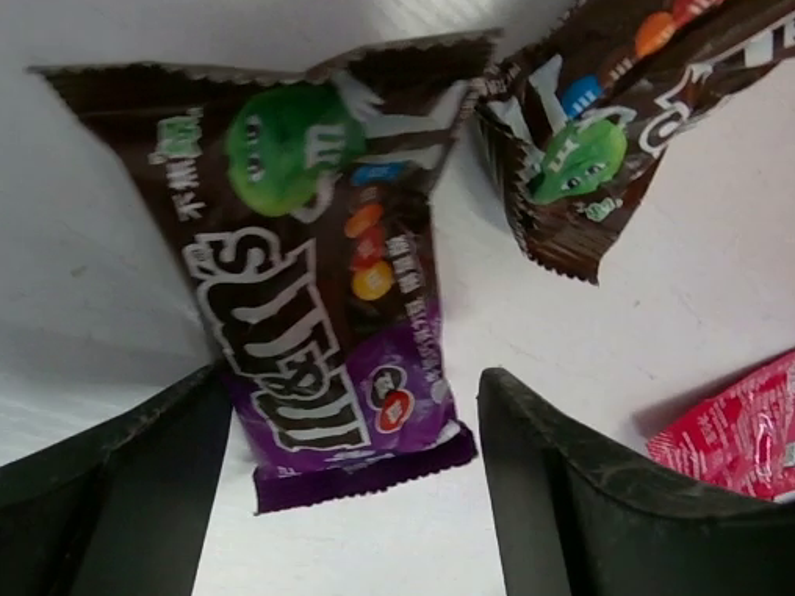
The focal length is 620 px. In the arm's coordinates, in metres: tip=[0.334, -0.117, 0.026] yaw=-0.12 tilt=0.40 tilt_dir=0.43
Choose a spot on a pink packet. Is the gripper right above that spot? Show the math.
Pink packet: at (769, 438)
Going straight down, the gripper lands at: (351, 379)
Gap right in the picture ≈ 0.173 m
Gap up in the picture ≈ -0.089 m
Picture right, in the arm's axes = (cos(yaw), sin(yaw)) = (cos(-0.12), sin(-0.12)) = (0.993, -0.120)
Picture up, in the arm's axes = (-sin(yaw), cos(yaw)) = (0.120, 0.993)
Move = gap right × picture right + gap up × picture up = 0.173 × (0.993, -0.120) + (-0.089) × (0.120, 0.993) = (0.161, -0.109) m
Goal = tip + move = (0.334, -0.117) + (0.161, -0.109) = (0.495, -0.226) m
Distance to move = √(0.161² + (-0.109)²) = 0.194 m
Lined up (within 0.02 m)? 0.194 ≥ 0.02, so no
